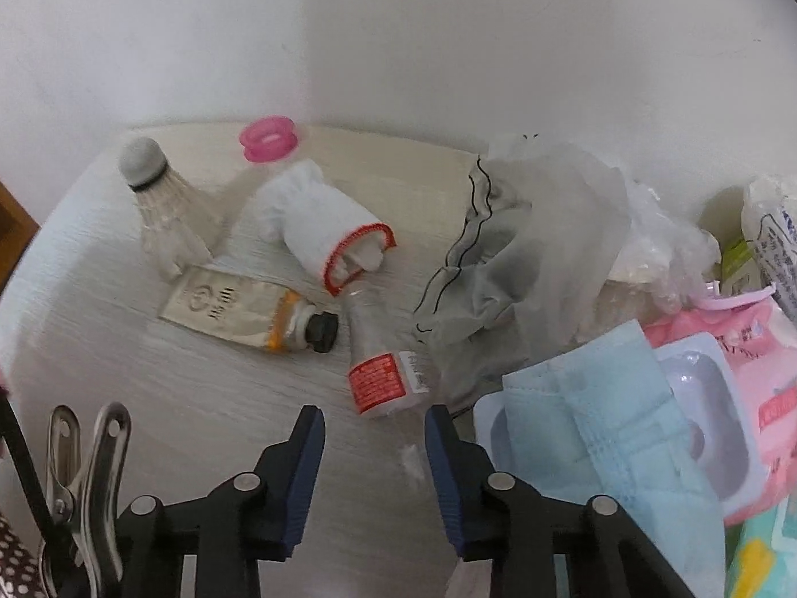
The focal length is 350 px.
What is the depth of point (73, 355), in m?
0.160
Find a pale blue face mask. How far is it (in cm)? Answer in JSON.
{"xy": [597, 419], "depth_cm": 9.1}
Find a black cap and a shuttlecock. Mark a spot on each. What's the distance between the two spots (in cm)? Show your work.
Black cap: pixel (323, 324), depth ≈ 15.5 cm
Shuttlecock: pixel (183, 220), depth ≈ 16.7 cm
Difference in the image plane ≈ 9.9 cm
Depth difference = 16.7 - 15.5 = 1.2 cm
Distance = √(difference in the image plane² + depth difference²) = √(9.9² + 1.2²) = 10.0 cm
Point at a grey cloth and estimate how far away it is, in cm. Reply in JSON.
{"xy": [546, 228], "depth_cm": 12.4}
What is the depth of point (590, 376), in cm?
9.8
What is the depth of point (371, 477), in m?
0.135
